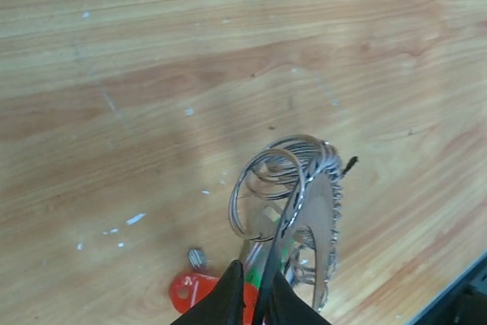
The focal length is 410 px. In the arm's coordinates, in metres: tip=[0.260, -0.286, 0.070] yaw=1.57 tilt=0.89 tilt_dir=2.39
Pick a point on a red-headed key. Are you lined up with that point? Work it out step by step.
Red-headed key: at (189, 290)
Spot straight below the gripper: (168, 227)
Offset right in the picture ≈ 0.009 m
Offset up in the picture ≈ -0.035 m
Picture right, in the arm's axes = (cos(yaw), sin(yaw)) = (cos(1.57), sin(1.57)) = (0.001, 1.000)
Picture up, in the arm's axes = (-sin(yaw), cos(yaw)) = (-1.000, 0.001)
Move = offset right × picture right + offset up × picture up = 0.009 × (0.001, 1.000) + (-0.035) × (-1.000, 0.001) = (0.035, 0.009) m
New position = tip + move = (0.260, -0.286) + (0.035, 0.009) = (0.295, -0.277) m
Length of the move = √(0.035² + 0.009²) = 0.036 m
Lined up (within 0.02 m)? 0.036 ≥ 0.02, so no
